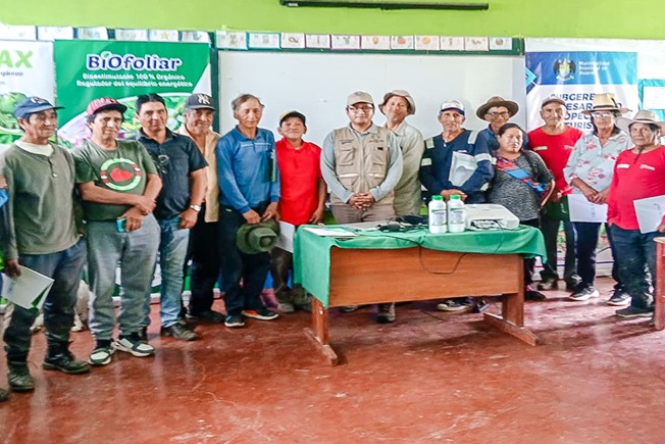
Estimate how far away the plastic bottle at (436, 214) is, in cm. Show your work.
Edges: (438, 194), (437, 233)
Physical size ≈ 22.8 cm
Size in pixels = sqrt((438 - 437)^2 + (233 - 194)^2) = 39 px
Focal length ≈ 690 px
Distance from the camera = focal length * physical size / size in pixels = 690 * 22.8 / 39 = 403.4 cm
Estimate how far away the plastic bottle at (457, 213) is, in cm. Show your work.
Edges: (456, 194), (456, 232)
Physical size ≈ 22.6 cm
Size in pixels = 232 - 194 = 38 px
Distance from the camera = focal length * physical size / size in pixels = 690 * 22.6 / 38 = 410.4 cm
